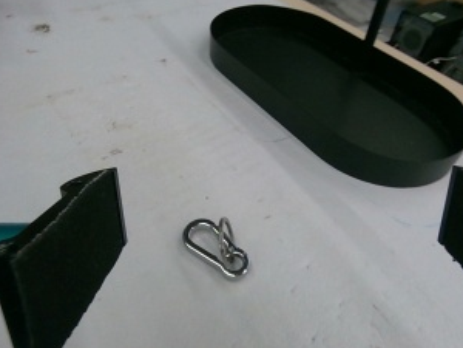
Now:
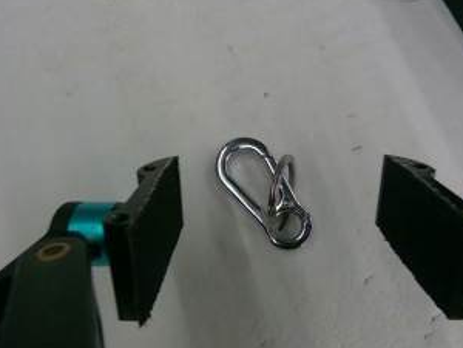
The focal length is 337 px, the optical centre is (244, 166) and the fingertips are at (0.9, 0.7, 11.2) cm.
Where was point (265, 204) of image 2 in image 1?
[218, 254]
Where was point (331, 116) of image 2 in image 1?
[248, 202]
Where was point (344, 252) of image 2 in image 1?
[274, 276]
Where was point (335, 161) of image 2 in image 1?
[256, 226]
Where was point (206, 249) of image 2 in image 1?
[184, 291]
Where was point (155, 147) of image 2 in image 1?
[140, 236]
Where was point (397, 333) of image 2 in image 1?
[320, 318]
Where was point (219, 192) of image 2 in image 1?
[188, 255]
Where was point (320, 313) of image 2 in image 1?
[268, 316]
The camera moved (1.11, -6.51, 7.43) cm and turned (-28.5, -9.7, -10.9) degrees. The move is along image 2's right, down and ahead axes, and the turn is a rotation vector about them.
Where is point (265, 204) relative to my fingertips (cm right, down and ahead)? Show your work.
Match in image 1: (218, 254)
Lens distortion: small
Corrected for the turn = (218, 254) rotated by (28.5, 9.7, 10.9) degrees = (276, 82)
Parallax in y = 82 - 204 = -122 px
Pixels from centre = 82 - 166 = -84 px
Depth = (focal length * move down - pixels from centre * move ahead) / parallax = (337 * (-6.51) - (-84) * 7.43) / (-122) = (-2193.87 - (-624.12)) / (-122) = -1569.75 / (-122) = 12.9 cm
Right of the camera = (x - centre x) * depth / focal length = (265 - 244) * 12.9 / 337 = 0.8 cm
Down from the camera = (y - centre y) * depth / focal length = (204 - 166) * 12.9 / 337 = 1.5 cm
From the fingertips = (right, down, depth) - fingertips = (0.8, 1.5, 12.9) - (0.9, 0.7, 11.2) = (-0.1, 0.8, 1.7) cm
Between the fingers? maybe
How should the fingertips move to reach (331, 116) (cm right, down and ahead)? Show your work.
Match in image 1: (248, 202)
Lens distortion: small
Corrected for the turn = (248, 202) rotated by (28.5, 9.7, 10.9) degrees = (319, 33)
Parallax in y = 33 - 116 = -83 px
Pixels from centre = 33 - 166 = -133 px
Depth = (focal length * move down - pixels from centre * move ahead) / parallax = (337 * (-6.51) - (-133) * 7.43) / (-83) = (-2193.87 - (-988.19)) / (-83) = -1205.68 / (-83) = 14.5 cm
Right of the camera = (x - centre x) * depth / focal length = (331 - 244) * 14.5 / 337 = 3.7 cm
Down from the camera = (y - centre y) * depth / focal length = (116 - 166) * 14.5 / 337 = -2.2 cm
From the fingertips = (right, down, depth) - fingertips = (3.7, -2.2, 14.5) - (0.9, 0.7, 11.2) = (2.8, -2.9, 3.3) cm
Between the fingers? no
